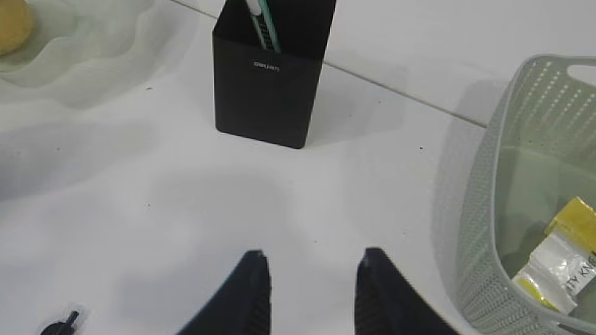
1. What is the forward (approach-axis) distance from the jaw tips to the pear at (x=4, y=20)?
(1) 31.0 centimeters
(2) 43.9 centimeters
1
2. tcp to the basket at (x=527, y=209) along the approach axis, how far
(1) 34.1 centimeters
(2) 24.1 centimeters
2
3. gripper axis vs the pen holder at (x=271, y=67): inside 5 centimeters?
(1) No
(2) Yes
2
